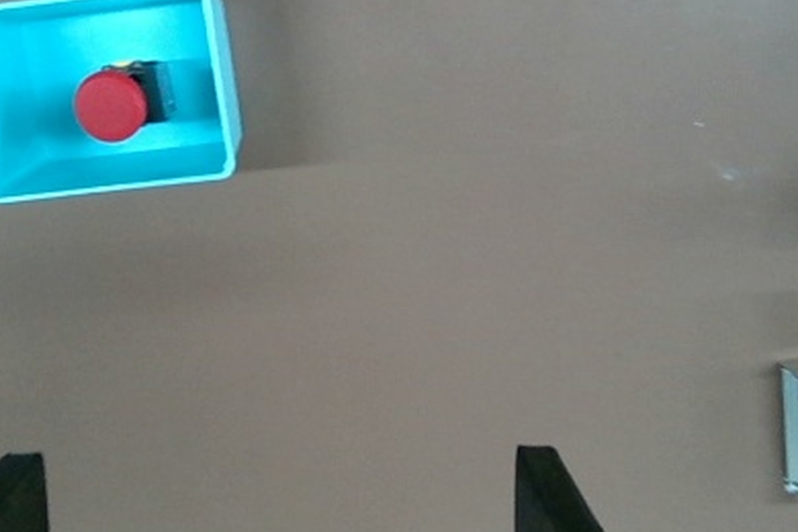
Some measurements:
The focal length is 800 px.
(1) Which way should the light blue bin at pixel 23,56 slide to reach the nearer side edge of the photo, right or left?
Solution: left
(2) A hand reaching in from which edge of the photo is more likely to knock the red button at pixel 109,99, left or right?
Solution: left
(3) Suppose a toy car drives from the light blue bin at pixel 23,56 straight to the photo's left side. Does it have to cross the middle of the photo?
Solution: no
